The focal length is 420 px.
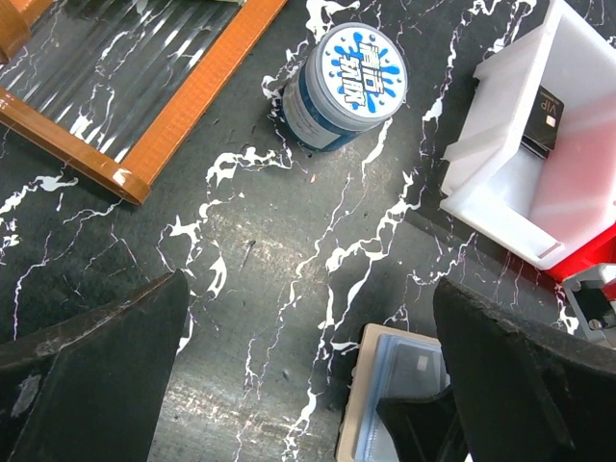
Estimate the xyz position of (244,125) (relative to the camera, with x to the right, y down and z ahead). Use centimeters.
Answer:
(-4.5, -7.6, 30.1)

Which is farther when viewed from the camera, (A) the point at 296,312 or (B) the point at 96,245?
(A) the point at 296,312

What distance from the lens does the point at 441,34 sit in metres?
0.37

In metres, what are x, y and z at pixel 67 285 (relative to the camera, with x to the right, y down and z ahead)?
(-0.146, 0.033, 0.252)

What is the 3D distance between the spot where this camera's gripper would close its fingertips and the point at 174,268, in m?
0.15

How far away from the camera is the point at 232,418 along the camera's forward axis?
0.28m

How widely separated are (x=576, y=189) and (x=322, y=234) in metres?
0.22

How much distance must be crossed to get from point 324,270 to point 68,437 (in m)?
0.24

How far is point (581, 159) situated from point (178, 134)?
1.098 feet

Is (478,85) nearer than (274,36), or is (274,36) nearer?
(274,36)

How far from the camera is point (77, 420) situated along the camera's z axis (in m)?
0.08

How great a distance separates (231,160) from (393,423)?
0.22m

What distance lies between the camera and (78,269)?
255mm

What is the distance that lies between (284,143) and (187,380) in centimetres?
17.8

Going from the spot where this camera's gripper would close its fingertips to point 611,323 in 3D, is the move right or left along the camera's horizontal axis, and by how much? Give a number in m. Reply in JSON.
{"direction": "right", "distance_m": 0.144}

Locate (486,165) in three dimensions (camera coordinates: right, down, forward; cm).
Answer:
(12.7, -4.7, 29.4)

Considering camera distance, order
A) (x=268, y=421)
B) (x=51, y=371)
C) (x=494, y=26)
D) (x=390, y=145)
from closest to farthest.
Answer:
1. (x=51, y=371)
2. (x=268, y=421)
3. (x=390, y=145)
4. (x=494, y=26)

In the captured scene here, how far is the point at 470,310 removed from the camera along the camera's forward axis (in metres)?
0.11

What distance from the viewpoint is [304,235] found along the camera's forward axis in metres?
0.31

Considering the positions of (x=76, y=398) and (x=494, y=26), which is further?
(x=494, y=26)

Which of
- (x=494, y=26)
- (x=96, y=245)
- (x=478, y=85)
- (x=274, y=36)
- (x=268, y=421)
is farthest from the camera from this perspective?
(x=494, y=26)

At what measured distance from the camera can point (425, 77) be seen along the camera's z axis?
1.191ft

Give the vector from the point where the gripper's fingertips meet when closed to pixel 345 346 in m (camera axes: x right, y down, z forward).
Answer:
(0.028, 0.068, 0.163)

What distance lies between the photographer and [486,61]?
0.37 m

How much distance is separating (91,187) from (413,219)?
239 mm

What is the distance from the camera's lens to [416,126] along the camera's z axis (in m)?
0.35

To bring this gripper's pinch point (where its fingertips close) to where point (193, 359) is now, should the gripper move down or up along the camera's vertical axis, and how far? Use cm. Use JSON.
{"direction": "down", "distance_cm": 6.6}
